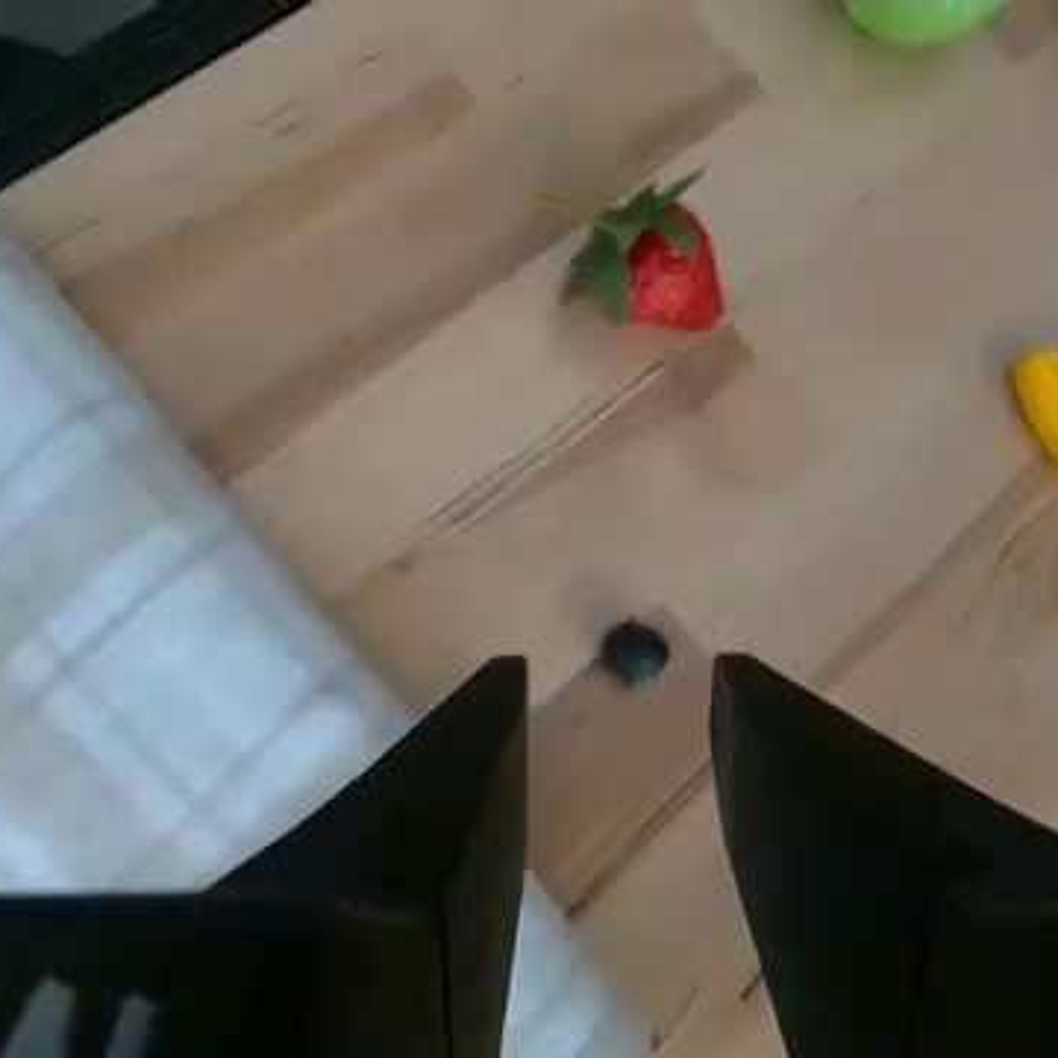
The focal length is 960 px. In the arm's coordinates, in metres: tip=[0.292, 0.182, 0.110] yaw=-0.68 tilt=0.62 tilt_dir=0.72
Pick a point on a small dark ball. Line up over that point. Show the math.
Small dark ball: pixel (636, 650)
Spot straight below the gripper: (526, 733)
Offset right in the image ≈ 0.024 m
Offset up in the image ≈ 0.018 m
Image right, in the arm's axes = (cos(yaw), sin(yaw)) = (cos(-0.68), sin(-0.68)) = (0.778, -0.629)
Image up, in the arm's axes = (-sin(yaw), cos(yaw)) = (0.629, 0.778)
Move = offset right × image right + offset up × image up = 0.024 × (0.778, -0.629) + 0.018 × (0.629, 0.778) = (0.030, -0.001) m
Target = tip + move = (0.292, 0.182) + (0.030, -0.001) = (0.322, 0.181) m
Distance to move = √(0.030² + (-0.001)²) = 0.030 m
Lined up before moving (within 0.02 m)? 0.030 ≥ 0.02, so no
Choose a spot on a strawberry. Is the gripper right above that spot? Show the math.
Strawberry: pixel (645, 265)
Spot straight below the gripper: (526, 733)
Offset right in the image ≈ 0.023 m
Offset up in the image ≈ 0.105 m
Image right, in the arm's axes = (cos(yaw), sin(yaw)) = (cos(-0.68), sin(-0.68)) = (0.778, -0.629)
Image up, in the arm's axes = (-sin(yaw), cos(yaw)) = (0.629, 0.778)
Move = offset right × image right + offset up × image up = 0.023 × (0.778, -0.629) + 0.105 × (0.629, 0.778) = (0.084, 0.067) m
Target = tip + move = (0.292, 0.182) + (0.084, 0.067) = (0.376, 0.249) m
Distance to move = √(0.084² + 0.067²) = 0.107 m
Lined up (within 0.02 m)? 0.107 ≥ 0.02, so no
